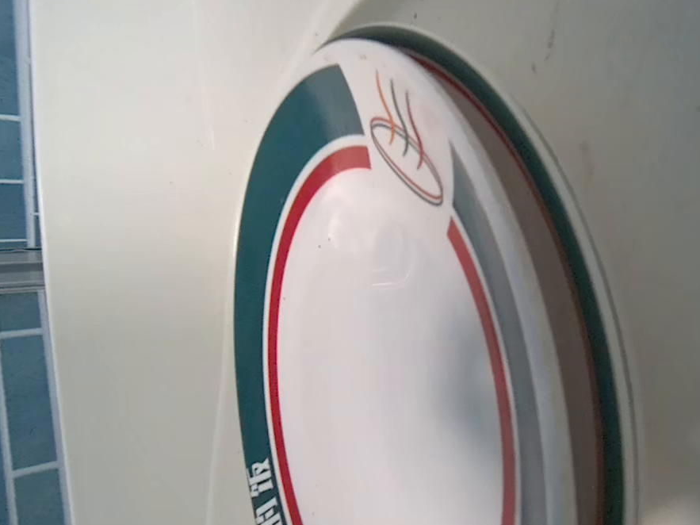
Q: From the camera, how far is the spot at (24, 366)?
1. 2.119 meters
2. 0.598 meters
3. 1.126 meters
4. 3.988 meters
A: 2
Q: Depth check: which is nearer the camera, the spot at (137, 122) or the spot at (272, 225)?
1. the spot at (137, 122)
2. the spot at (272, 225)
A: 2
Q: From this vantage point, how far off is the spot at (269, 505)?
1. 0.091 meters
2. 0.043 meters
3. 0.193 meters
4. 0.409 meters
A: 3
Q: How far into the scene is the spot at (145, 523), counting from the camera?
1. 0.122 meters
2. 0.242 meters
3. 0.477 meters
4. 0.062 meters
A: 2
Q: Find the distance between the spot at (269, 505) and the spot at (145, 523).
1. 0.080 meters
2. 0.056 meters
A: 1
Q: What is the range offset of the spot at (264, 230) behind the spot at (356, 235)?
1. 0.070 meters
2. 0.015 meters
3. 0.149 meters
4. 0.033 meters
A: 4
